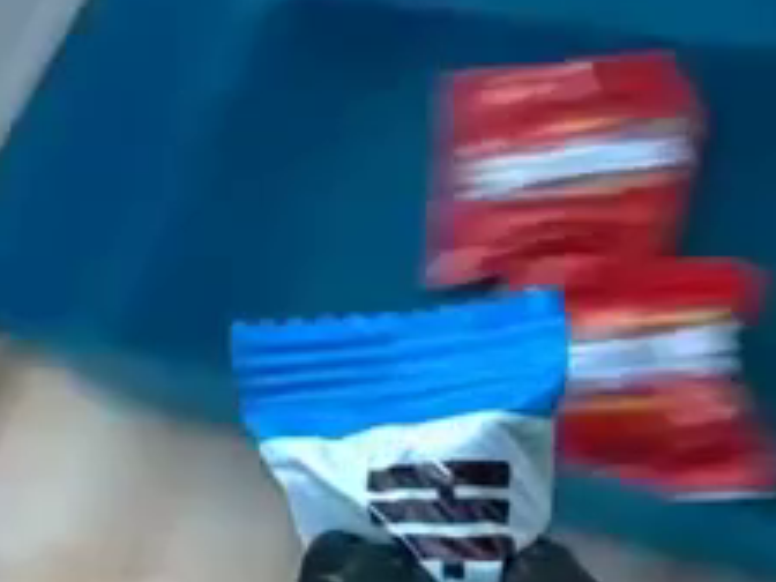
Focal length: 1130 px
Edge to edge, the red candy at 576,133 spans 7.5 cm.
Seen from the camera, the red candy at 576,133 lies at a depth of 33.5 cm.
